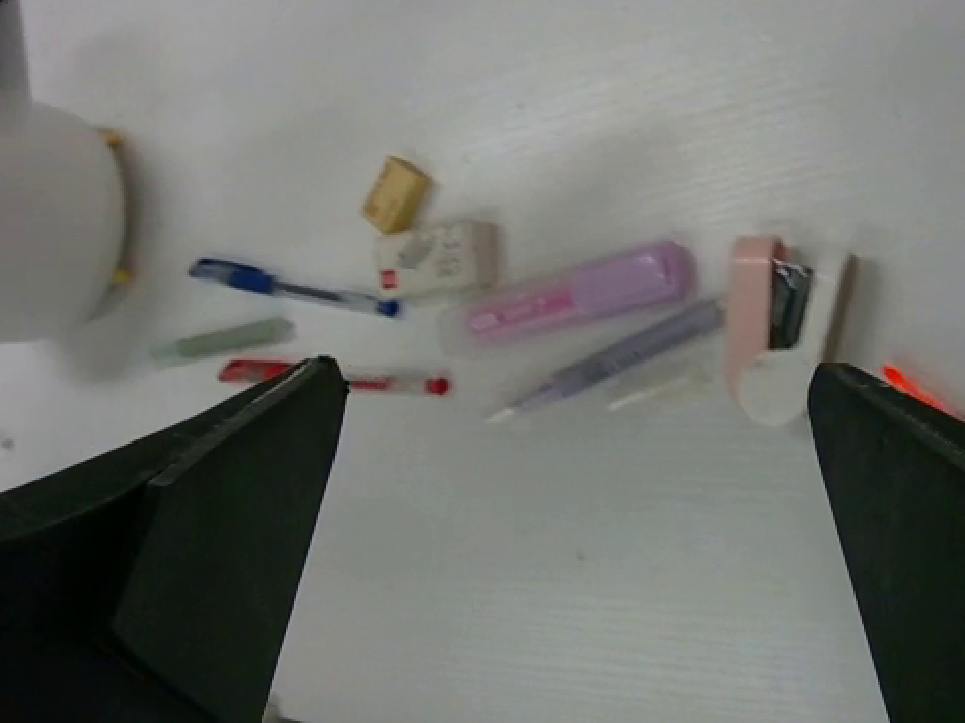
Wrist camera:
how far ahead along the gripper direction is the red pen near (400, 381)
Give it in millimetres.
124
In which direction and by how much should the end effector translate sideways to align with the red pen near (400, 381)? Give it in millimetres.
left by 82
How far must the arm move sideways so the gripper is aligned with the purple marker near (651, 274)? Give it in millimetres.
right by 30
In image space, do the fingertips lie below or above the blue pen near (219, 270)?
below
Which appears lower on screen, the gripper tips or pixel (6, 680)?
pixel (6, 680)
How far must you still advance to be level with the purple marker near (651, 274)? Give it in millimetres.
116
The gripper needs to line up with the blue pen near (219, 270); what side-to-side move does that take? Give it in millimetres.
left by 193
